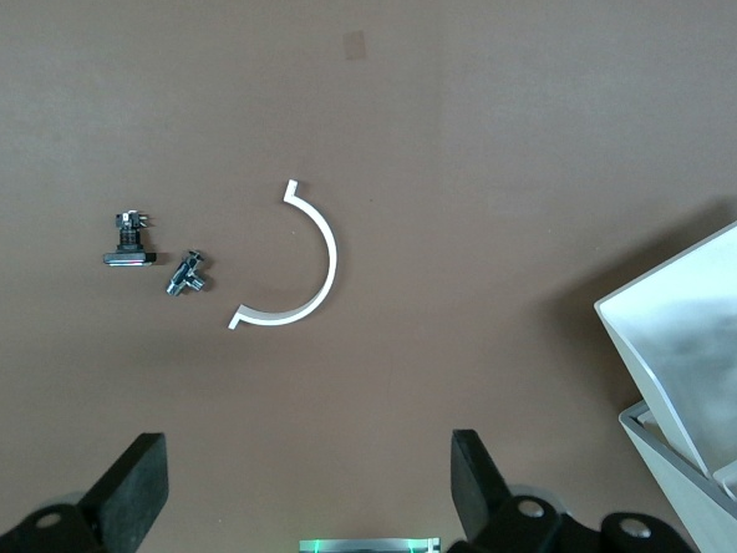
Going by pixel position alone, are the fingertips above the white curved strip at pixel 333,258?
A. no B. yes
A

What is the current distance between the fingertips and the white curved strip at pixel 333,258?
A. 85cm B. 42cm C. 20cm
B

